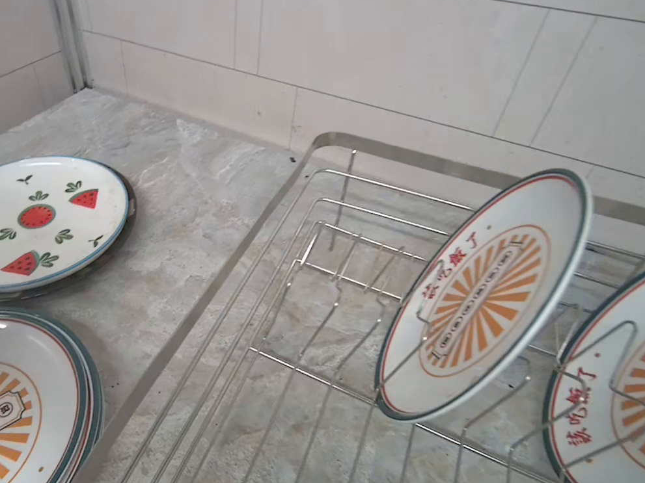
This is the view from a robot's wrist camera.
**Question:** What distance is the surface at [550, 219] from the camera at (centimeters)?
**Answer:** 29 centimeters

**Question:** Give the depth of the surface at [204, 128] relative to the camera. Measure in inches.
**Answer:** 25 inches

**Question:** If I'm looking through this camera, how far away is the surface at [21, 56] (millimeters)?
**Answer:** 608 millimeters

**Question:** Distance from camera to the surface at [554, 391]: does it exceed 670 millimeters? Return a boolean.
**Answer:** False

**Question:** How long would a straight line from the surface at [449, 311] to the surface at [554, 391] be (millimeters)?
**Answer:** 102 millimeters

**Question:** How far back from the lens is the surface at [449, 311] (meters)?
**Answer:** 0.35 meters

